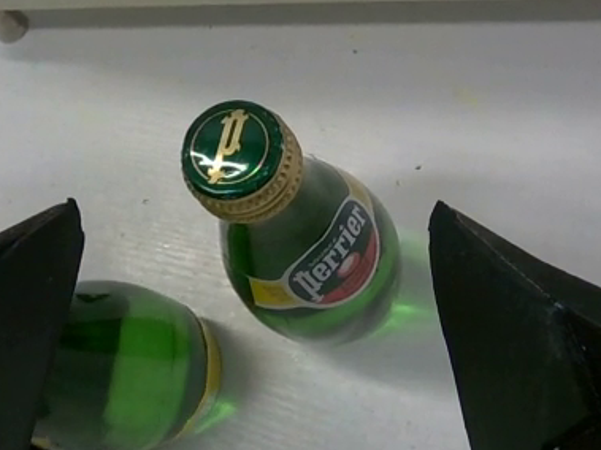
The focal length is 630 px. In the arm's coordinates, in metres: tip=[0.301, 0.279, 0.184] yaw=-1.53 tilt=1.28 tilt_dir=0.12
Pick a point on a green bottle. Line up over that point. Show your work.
Green bottle: pixel (310, 240)
Going straight down, the gripper lands at: (252, 223)
Gap right in the picture: about 0.007 m
Gap up in the picture: about 0.004 m
Picture right, in the arm's axes = (cos(yaw), sin(yaw)) = (cos(-1.53), sin(-1.53)) = (0.041, -0.999)
Picture up, in the arm's axes = (-sin(yaw), cos(yaw)) = (0.999, 0.041)
Move = gap right * picture right + gap up * picture up = 0.007 * (0.041, -0.999) + 0.004 * (0.999, 0.041) = (0.004, -0.007) m
New position = tip + move = (0.301, 0.279) + (0.004, -0.007) = (0.305, 0.272) m
Distance to move = sqrt(0.004^2 + (-0.007)^2) = 0.008 m
Lined up to begin with (within 0.02 m)? 0.008 < 0.02, so yes
